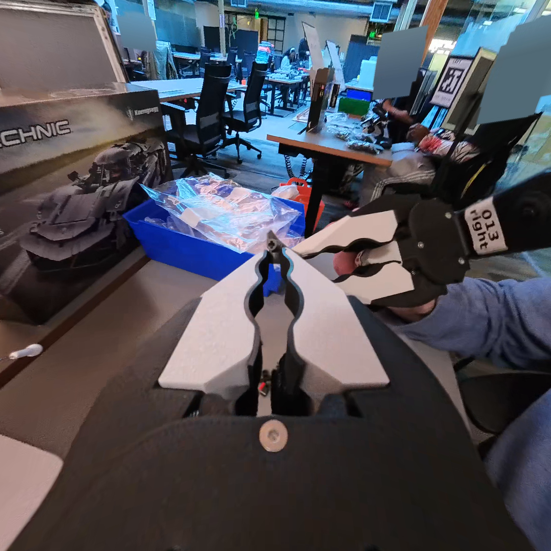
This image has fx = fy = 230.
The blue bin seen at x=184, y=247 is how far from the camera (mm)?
The blue bin seen at x=184, y=247 sits about 407 millimeters away.

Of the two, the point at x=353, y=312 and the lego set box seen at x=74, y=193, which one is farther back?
I think the lego set box seen at x=74, y=193.

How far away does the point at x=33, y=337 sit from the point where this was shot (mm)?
334 millimeters, roughly.

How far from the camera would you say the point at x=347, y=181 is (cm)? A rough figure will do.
253 centimeters, roughly.

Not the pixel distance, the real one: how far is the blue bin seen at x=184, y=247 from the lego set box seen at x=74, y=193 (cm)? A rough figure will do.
Just about 17 centimeters.

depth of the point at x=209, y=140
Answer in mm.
2144 millimeters or so.

